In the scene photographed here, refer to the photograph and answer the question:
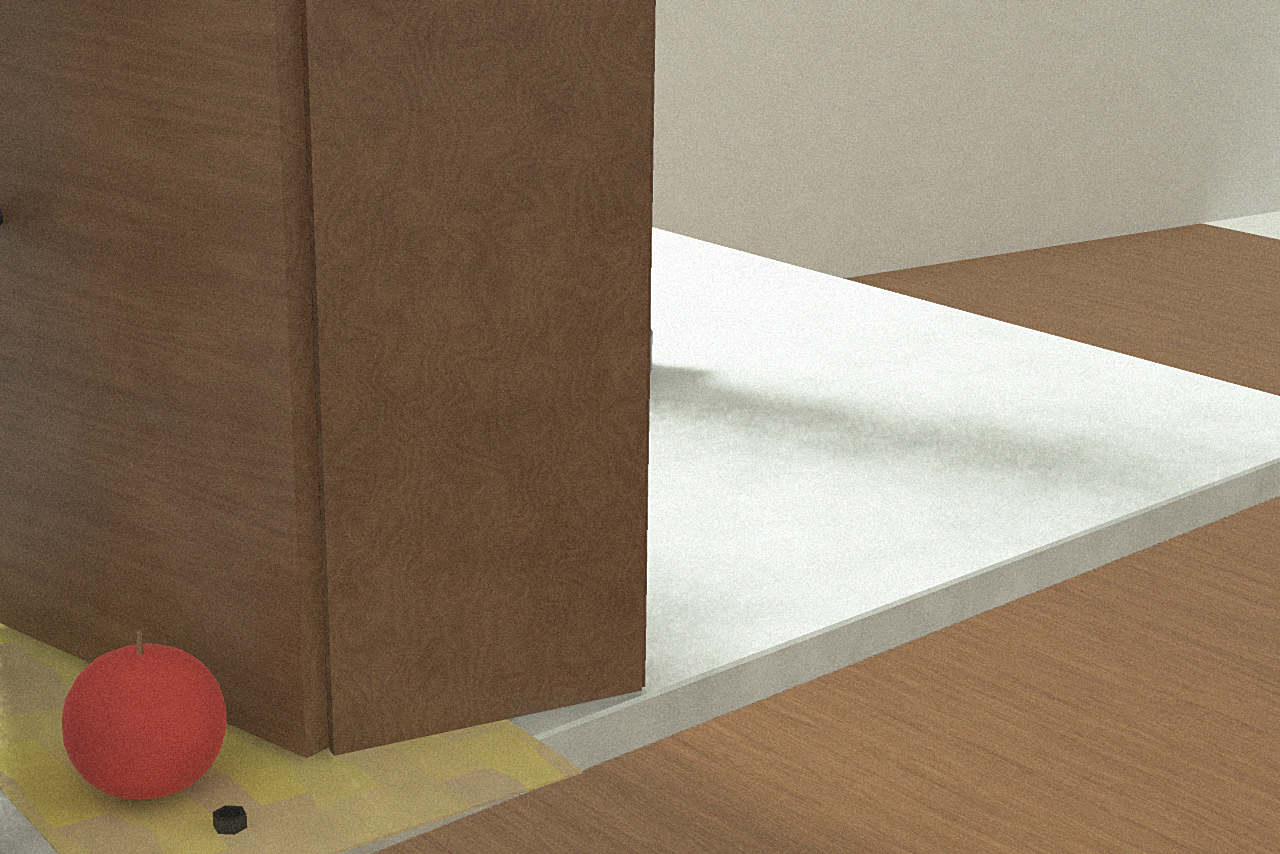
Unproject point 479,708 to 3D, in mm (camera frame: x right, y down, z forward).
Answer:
(-75, 132, 981)

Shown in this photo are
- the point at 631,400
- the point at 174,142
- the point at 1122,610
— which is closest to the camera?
the point at 174,142

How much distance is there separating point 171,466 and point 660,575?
0.314 m

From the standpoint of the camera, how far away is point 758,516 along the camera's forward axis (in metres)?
1.253

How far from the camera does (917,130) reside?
5.201 m

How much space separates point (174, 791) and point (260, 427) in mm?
161

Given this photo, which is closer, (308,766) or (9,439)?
(308,766)

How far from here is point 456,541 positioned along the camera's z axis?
3.114 ft

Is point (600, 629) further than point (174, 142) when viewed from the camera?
Yes

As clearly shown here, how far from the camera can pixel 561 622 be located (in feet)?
3.241

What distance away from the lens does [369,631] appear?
94.2 centimetres

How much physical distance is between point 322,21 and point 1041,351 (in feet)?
2.858

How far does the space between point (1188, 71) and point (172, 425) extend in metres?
5.094

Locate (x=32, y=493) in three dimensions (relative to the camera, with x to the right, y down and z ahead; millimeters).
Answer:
(-300, 33, 1032)

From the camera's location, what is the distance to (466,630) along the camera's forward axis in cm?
96.5

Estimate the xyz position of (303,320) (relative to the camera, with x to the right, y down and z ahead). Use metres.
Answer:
(-0.143, -0.045, 0.886)

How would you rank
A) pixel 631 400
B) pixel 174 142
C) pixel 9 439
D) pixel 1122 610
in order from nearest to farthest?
pixel 174 142 → pixel 631 400 → pixel 9 439 → pixel 1122 610

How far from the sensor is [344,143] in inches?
34.23

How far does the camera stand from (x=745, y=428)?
1411 millimetres

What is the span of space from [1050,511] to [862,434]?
174 millimetres

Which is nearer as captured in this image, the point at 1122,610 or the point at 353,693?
the point at 353,693

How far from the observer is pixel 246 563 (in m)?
0.937

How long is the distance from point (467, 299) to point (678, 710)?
249 mm
